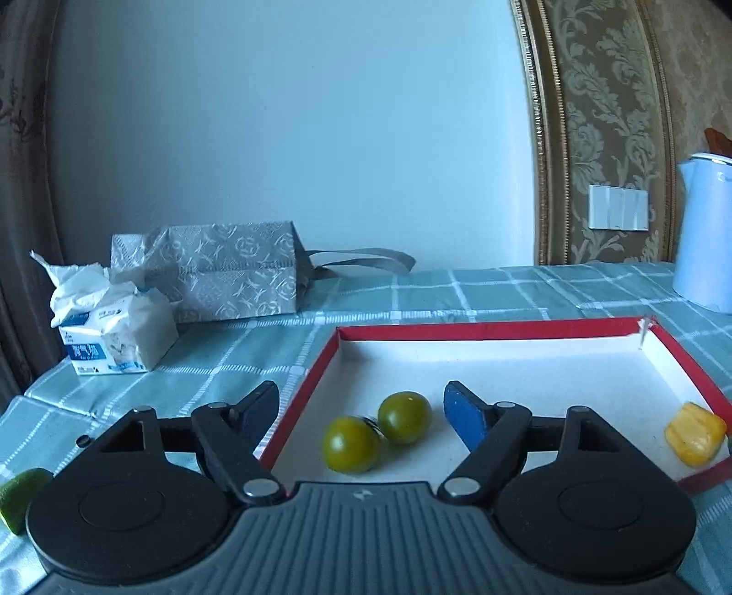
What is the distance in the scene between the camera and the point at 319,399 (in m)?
0.250

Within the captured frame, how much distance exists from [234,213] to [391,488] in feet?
2.395

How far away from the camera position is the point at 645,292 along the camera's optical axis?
384 mm

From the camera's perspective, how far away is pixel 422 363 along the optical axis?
0.298m

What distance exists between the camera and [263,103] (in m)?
0.601

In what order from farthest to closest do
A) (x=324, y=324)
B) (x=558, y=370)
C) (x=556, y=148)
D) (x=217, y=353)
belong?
(x=556, y=148) > (x=324, y=324) > (x=217, y=353) > (x=558, y=370)

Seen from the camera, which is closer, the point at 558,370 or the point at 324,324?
the point at 558,370

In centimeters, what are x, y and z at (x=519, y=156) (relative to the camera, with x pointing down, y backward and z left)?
(-29.3, -57.9, -30.7)

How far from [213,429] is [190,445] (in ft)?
0.049

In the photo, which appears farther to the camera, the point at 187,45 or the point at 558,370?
the point at 187,45

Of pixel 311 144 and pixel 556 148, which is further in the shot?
pixel 311 144

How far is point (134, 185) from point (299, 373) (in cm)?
71.9

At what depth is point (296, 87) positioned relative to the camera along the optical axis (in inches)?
23.06

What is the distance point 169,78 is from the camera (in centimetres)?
57.3

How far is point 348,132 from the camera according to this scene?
24.26 inches

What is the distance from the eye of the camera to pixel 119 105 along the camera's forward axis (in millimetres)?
590

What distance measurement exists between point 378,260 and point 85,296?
434 millimetres

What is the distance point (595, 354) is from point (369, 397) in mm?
215

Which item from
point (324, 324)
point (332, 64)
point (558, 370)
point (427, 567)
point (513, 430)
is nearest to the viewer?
point (427, 567)

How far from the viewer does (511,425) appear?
3.32 inches

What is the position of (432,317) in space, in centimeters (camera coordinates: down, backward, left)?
(1.3, -38.7, -7.9)

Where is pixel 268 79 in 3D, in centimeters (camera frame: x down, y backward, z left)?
(-47.0, -58.0, 19.6)

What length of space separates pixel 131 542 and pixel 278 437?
0.158 m
